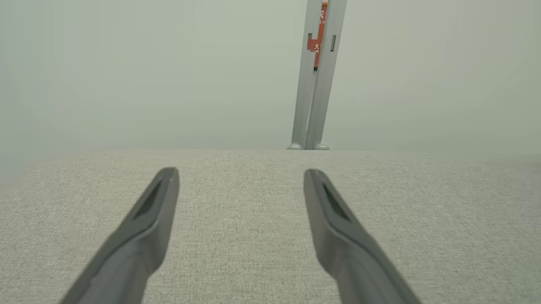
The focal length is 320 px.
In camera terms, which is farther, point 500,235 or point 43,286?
point 500,235

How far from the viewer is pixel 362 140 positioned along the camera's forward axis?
83.6 cm

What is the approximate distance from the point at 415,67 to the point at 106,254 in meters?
0.819

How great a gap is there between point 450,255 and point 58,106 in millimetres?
788

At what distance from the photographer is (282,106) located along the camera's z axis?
764 mm

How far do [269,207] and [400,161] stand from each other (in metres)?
0.235

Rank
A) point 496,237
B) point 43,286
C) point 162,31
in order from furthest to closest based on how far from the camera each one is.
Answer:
point 162,31 > point 496,237 > point 43,286

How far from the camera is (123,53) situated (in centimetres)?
65.1

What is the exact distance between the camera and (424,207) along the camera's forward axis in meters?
0.359

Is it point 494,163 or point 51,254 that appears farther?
point 494,163

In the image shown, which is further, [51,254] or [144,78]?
[144,78]

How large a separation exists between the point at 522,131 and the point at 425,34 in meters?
0.416

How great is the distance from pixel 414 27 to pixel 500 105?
325mm

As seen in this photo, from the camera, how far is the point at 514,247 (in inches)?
12.35

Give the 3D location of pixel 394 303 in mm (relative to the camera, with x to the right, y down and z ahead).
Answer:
(25, 30, 64)

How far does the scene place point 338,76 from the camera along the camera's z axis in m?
0.750

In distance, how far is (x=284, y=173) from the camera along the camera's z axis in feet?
1.336

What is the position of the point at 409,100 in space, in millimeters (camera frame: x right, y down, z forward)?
(332, -125, 801)

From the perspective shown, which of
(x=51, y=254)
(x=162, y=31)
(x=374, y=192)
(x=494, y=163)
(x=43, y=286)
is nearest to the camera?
(x=43, y=286)

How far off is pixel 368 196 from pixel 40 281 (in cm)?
33.3

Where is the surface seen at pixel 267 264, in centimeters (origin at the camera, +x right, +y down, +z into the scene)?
(-0.2, 9.5, 26.4)

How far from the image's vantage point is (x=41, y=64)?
2.075 ft

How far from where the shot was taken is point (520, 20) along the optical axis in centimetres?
74.9
